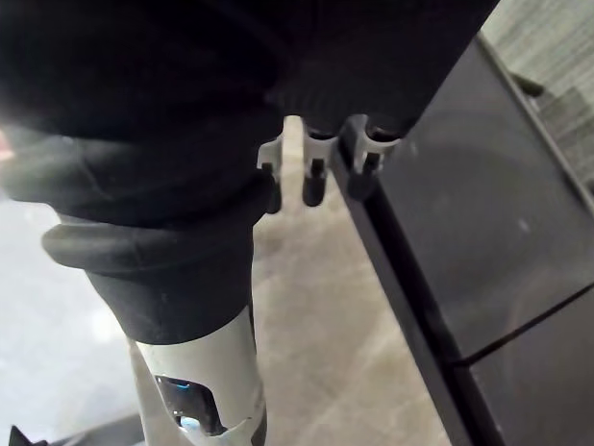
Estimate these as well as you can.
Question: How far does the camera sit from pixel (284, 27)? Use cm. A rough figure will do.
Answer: 5 cm

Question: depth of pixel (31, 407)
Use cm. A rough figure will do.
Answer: 46 cm

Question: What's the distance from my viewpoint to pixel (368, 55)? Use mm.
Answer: 66 mm

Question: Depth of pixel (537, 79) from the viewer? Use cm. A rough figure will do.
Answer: 60 cm

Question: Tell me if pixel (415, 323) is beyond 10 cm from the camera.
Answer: Yes

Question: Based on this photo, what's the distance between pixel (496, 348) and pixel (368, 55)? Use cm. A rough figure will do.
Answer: 31 cm

